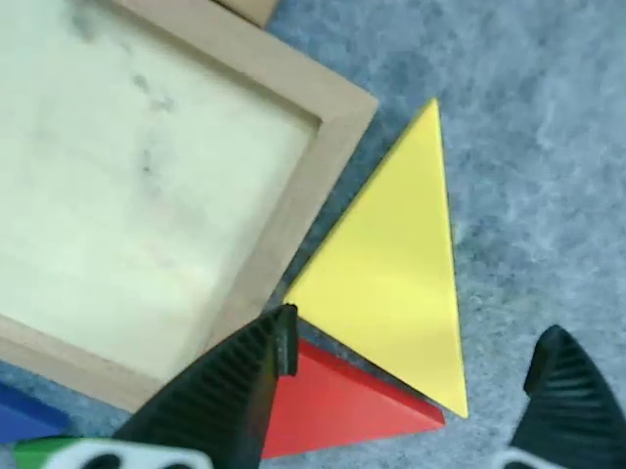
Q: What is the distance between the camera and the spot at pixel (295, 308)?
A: About 12.0cm.
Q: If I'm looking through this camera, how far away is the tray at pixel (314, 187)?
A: About 11.2cm.
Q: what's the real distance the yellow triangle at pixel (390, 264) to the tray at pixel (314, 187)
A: About 3.0cm.
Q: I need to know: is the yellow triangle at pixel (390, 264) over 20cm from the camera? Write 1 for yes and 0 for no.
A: 0
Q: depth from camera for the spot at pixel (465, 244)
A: About 12.6cm.
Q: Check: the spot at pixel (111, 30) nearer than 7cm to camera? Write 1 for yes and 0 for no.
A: 0
